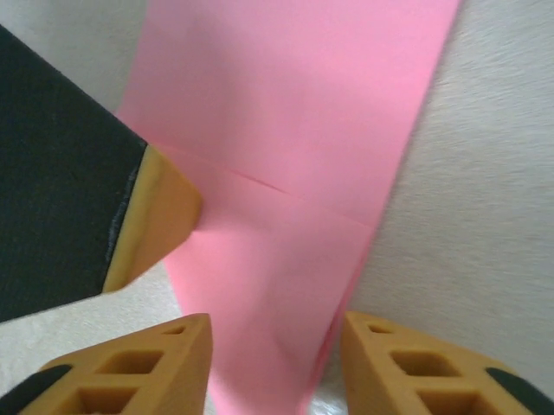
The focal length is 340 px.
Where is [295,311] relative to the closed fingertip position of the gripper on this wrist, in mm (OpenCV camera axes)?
(6, -2, 9)

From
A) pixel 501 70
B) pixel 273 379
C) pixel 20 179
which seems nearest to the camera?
pixel 20 179

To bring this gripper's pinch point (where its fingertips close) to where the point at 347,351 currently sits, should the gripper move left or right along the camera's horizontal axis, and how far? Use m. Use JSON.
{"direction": "right", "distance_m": 0.018}

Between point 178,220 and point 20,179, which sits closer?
point 20,179

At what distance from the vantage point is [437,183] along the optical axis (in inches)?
3.47

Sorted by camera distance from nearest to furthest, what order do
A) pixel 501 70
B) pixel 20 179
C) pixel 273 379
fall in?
pixel 20 179
pixel 501 70
pixel 273 379

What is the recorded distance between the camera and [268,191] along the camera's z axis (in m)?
0.105

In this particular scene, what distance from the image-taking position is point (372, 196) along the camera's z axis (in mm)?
94

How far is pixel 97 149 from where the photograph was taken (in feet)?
0.222

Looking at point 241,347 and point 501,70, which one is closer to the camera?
point 501,70

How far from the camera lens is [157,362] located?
71 mm

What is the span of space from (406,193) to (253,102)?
0.053m

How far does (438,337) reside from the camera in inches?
3.49

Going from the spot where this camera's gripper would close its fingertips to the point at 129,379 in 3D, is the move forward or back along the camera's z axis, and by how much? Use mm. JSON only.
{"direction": "back", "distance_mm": 34}

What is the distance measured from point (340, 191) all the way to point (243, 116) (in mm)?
39

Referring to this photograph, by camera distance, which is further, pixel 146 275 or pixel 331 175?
pixel 146 275

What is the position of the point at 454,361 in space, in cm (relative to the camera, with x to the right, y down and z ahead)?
(3.5, 3.0, 6.5)

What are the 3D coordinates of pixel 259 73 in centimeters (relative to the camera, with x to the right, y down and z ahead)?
(-0.5, -4.1, 10.5)

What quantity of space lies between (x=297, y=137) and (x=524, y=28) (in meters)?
0.061

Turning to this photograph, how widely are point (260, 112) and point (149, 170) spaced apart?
0.043 meters

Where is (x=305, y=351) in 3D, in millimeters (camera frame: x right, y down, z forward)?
(9, 44, 102)

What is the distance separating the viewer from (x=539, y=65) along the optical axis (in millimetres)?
80

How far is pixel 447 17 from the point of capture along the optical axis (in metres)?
0.086

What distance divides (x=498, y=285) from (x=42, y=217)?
0.103 meters

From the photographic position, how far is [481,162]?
84 mm

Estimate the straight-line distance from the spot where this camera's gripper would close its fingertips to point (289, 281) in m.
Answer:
0.015

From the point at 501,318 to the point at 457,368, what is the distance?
0.099ft
